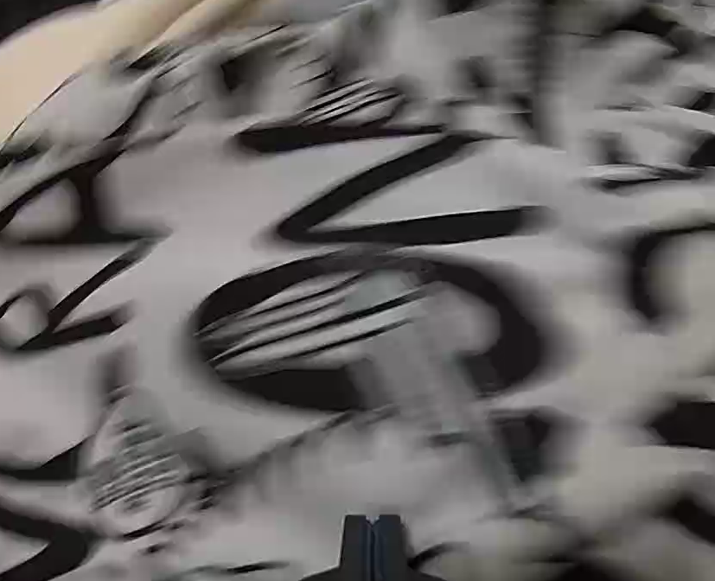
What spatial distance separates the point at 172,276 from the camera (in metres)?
0.192

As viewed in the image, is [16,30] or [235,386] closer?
[235,386]

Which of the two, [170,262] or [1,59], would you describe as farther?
[1,59]

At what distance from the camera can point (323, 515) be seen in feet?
0.409

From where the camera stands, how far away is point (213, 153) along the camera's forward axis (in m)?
0.228

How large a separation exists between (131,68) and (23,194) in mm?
80

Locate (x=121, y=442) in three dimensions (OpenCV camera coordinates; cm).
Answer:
(-7.7, 4.6, 15.4)

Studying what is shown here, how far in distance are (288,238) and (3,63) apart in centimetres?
35.2

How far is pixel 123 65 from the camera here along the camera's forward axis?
0.236 m

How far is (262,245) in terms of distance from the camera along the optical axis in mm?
189

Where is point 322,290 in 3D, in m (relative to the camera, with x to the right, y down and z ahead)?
(-0.011, 0.000, 0.165)

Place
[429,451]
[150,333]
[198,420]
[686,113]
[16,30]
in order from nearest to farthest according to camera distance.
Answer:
[429,451], [198,420], [150,333], [686,113], [16,30]

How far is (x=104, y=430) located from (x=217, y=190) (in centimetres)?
10.8

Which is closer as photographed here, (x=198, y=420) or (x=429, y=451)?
(x=429, y=451)

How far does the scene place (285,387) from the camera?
149 millimetres

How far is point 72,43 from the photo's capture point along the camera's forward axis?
1.058 feet

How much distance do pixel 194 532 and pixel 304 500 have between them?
3.4cm

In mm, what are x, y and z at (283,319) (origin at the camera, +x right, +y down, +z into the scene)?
(-23, 9, 163)

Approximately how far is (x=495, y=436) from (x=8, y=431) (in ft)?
0.586

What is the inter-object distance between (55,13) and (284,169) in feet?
3.346

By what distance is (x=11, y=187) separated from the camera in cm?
22.0

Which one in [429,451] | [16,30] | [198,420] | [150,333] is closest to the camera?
[429,451]

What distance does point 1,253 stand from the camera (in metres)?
0.214
